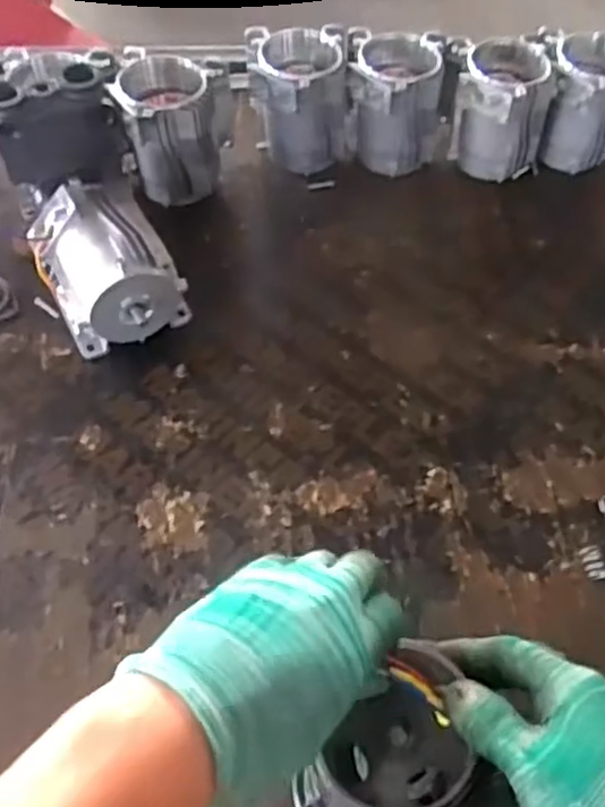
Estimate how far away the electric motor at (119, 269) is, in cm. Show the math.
Opposite edges: (62, 184), (144, 340)
Physical size ≈ 18.1 cm
Size in pixels = sqrt((144 - 62)^2 + (340 - 184)^2) = 176 px
Focal length ≈ 760 px
Depth = focal length * physical size / size in pixels = 760 * 18.1 / 176 = 78.2 cm
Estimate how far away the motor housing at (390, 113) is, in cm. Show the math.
Opposite edges: (396, 32), (396, 177)
Physical size ≈ 17.9 cm
Size in pixels = 177 - 32 = 145 px
Depth = focal length * physical size / size in pixels = 760 * 17.9 / 145 = 93.8 cm
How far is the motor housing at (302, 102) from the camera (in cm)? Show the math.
Opposite edges: (296, 27), (296, 173)
Physical size ≈ 18.0 cm
Size in pixels = 173 - 27 = 146 px
Depth = focal length * physical size / size in pixels = 760 * 18.0 / 146 = 93.7 cm
